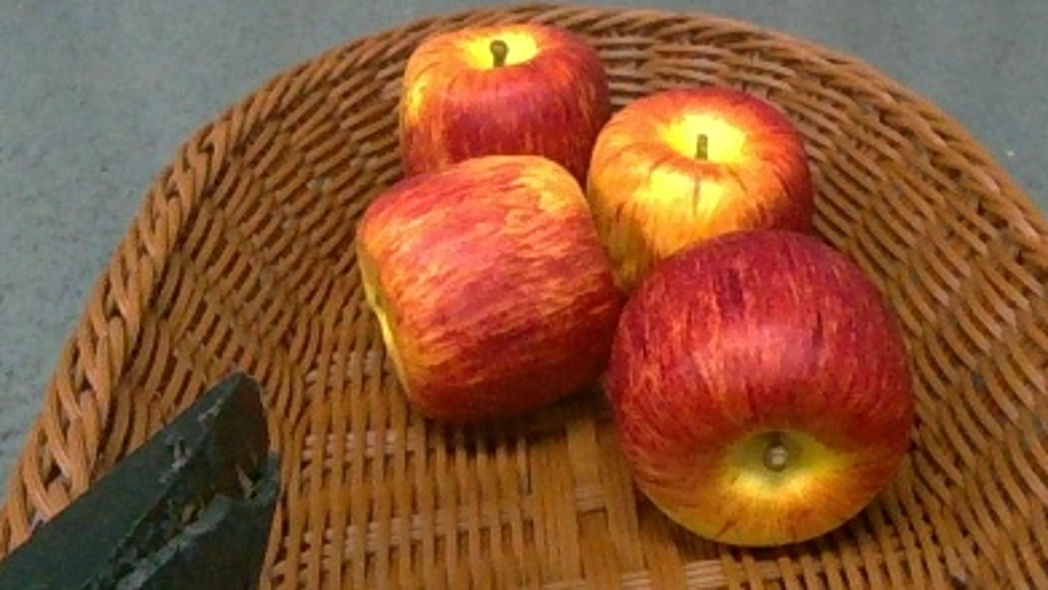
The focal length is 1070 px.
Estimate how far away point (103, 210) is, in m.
0.40
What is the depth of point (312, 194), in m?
0.35
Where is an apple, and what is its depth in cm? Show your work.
Location: (765, 379)
Edges: (713, 242), (811, 537)
Size in the image = √((811 − 713)² + (537 − 242)²) = 311 px
Actual size ≈ 7.0 cm
Depth = focal length × actual size / size in the image = 1070 × 7.0 / 311 = 24.1 cm
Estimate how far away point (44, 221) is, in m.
0.40
